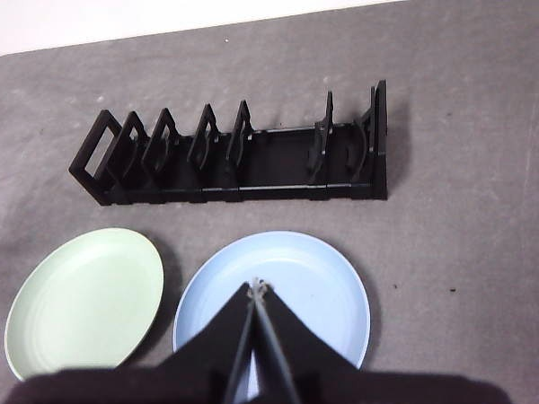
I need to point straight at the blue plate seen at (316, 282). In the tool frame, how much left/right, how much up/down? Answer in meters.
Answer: right: 0.064, then down: 0.156
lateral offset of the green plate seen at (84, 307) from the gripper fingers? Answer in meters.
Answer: left: 0.212
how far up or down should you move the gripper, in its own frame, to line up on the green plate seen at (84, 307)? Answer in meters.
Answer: down: 0.215
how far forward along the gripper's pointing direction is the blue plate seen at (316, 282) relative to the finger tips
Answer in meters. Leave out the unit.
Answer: 0.268
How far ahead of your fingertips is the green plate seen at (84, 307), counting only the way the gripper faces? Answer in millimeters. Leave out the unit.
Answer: 309
